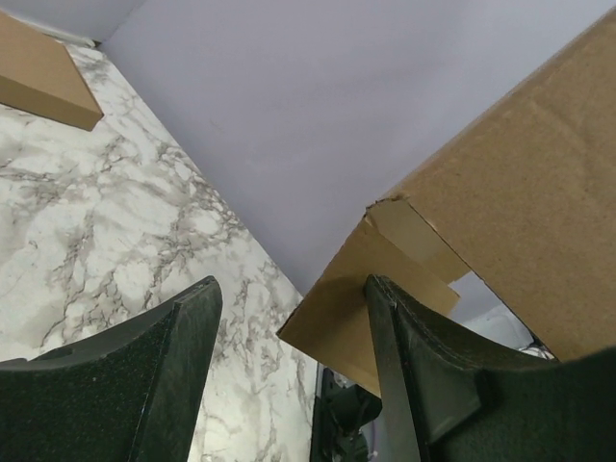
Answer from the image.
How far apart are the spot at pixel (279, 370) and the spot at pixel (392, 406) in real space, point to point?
Roughly 50.7 cm.
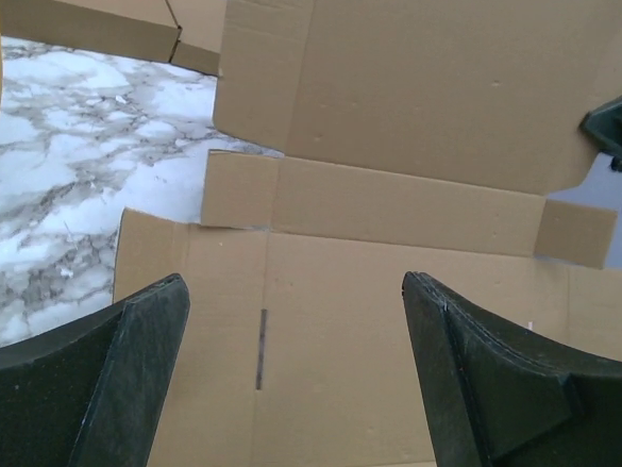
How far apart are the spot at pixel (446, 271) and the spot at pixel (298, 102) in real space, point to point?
Roughly 19.5 cm.
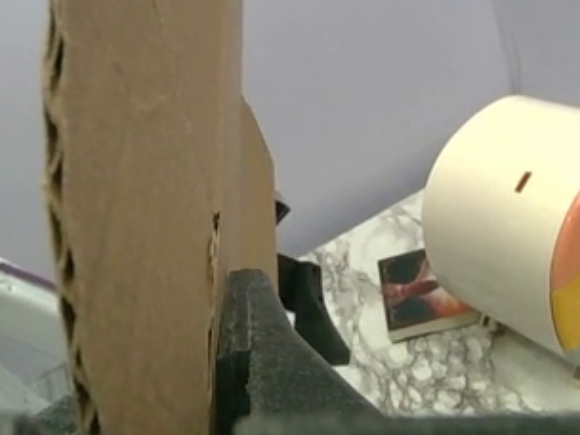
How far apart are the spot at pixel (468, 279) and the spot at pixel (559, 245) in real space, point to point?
Roughly 13.7 cm.
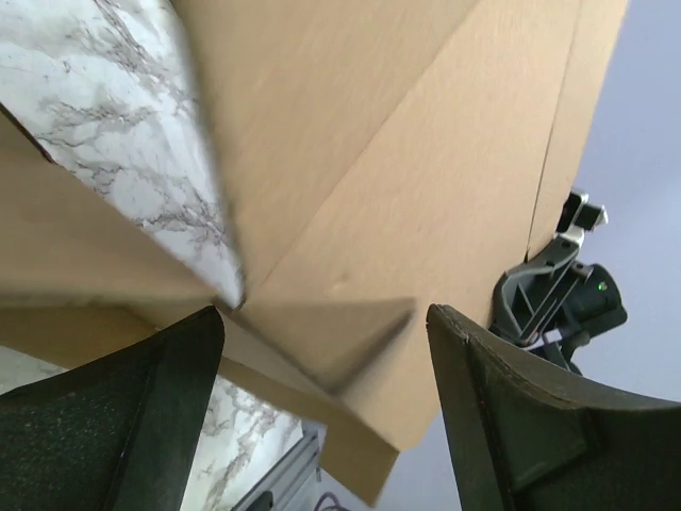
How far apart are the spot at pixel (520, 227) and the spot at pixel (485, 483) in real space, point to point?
Roughly 22.3 cm.
